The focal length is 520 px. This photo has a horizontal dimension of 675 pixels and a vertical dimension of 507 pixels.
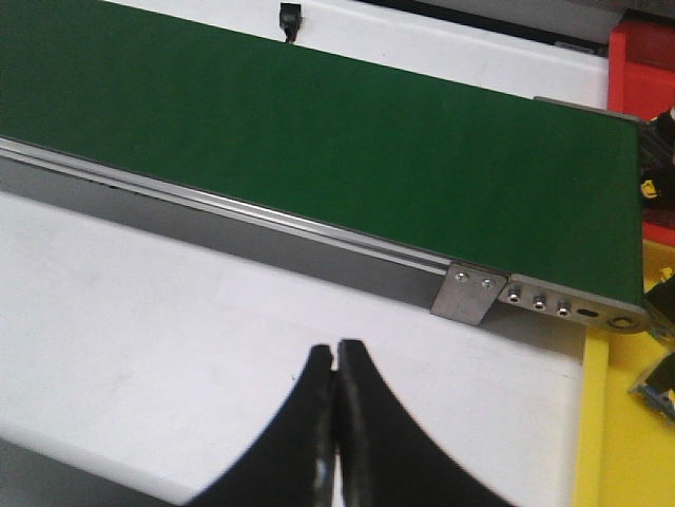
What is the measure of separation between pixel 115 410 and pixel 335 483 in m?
0.276

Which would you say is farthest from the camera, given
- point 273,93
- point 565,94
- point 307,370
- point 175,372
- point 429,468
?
point 565,94

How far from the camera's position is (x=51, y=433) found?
1.019 feet

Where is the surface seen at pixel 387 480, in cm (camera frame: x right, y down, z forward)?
(0.7, 3.0, 6.5)

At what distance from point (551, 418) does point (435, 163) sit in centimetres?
17.6

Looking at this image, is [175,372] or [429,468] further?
[175,372]

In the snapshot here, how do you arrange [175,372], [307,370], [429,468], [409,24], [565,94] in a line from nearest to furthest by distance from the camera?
[429,468], [307,370], [175,372], [565,94], [409,24]

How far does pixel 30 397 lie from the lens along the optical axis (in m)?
0.321

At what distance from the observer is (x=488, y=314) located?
14.17 inches

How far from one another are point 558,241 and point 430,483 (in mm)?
278

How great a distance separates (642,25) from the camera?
475 millimetres

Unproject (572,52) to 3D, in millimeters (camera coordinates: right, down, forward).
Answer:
(233, -185, 513)

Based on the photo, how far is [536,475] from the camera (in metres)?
0.307

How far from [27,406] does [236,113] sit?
0.225 meters

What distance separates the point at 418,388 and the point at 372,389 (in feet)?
0.839

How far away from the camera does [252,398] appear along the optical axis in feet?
1.068

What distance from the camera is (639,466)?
0.311m

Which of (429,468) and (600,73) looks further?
(600,73)

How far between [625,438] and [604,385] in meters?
0.042

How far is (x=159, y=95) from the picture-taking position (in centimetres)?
36.2

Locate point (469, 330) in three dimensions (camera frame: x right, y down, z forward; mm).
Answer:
(92, 60, 354)

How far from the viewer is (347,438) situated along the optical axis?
0.086 meters
